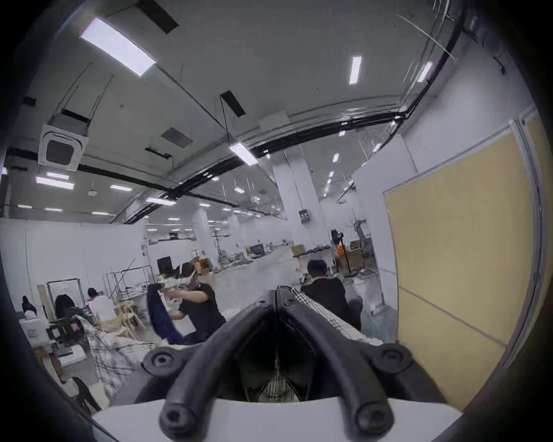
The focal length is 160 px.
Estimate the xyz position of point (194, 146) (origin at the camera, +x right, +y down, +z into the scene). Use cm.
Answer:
(-302.1, -278.1, 514.7)

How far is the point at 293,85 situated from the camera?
3722mm

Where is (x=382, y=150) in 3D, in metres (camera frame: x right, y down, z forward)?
(0.936, -0.632, 1.165)

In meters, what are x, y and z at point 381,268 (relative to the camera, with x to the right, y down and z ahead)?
(1.271, 0.567, 1.678)

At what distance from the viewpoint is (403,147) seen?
0.912 meters

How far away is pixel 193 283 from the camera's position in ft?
4.508

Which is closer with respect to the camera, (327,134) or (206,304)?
(206,304)

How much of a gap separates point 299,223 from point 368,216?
2774 mm

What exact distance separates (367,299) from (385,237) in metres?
1.268

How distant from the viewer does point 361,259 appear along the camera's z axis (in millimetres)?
3912

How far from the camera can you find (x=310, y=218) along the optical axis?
4.433 m

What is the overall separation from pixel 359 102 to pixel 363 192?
550.3 cm

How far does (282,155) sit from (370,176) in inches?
145.53

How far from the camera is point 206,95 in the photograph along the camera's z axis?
10.644 feet

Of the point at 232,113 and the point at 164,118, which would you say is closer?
the point at 164,118

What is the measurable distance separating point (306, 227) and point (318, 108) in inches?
170.40

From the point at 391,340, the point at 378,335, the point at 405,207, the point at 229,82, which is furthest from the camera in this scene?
the point at 229,82

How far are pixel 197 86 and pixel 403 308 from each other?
530.4 cm

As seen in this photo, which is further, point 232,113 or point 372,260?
point 232,113

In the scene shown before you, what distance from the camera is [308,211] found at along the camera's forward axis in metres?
4.458

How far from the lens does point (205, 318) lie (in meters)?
1.305

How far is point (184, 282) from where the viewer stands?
128.4 centimetres

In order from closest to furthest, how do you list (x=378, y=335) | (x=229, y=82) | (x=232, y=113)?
(x=378, y=335), (x=229, y=82), (x=232, y=113)
